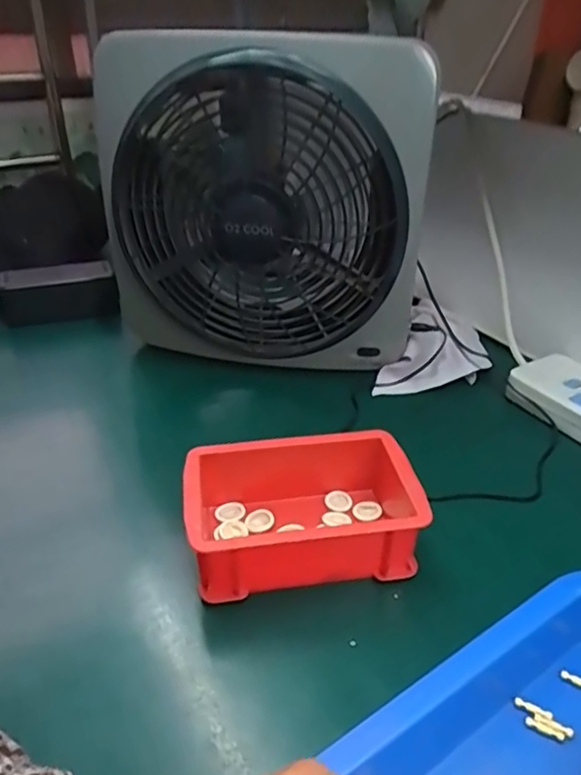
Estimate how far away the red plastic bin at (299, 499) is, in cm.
39.3
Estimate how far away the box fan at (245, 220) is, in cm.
54.5
